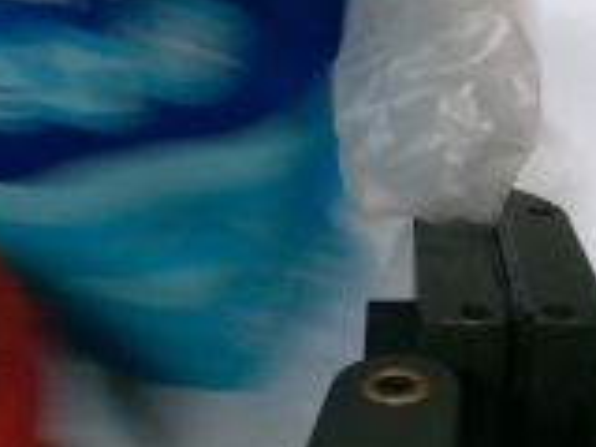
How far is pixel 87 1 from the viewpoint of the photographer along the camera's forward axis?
10.7 cm

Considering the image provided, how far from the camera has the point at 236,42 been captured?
0.375 ft

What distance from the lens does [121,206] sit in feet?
0.441

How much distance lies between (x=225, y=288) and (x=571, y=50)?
0.138 m

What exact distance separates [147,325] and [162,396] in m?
0.038

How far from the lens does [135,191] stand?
132 millimetres

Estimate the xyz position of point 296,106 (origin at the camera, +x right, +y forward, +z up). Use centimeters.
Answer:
(0.0, 12.0, 1.7)

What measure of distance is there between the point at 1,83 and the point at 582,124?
155 millimetres

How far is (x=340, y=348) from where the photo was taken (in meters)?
0.194

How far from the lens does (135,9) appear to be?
0.108 meters

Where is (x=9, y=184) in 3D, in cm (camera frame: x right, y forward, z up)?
(-4.4, 13.3, 0.6)

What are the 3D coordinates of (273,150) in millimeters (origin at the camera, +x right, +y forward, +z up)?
(-3, 132, 12)

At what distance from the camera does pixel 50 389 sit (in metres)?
0.130

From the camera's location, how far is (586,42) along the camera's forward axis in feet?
0.766

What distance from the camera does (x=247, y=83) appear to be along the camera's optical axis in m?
0.120
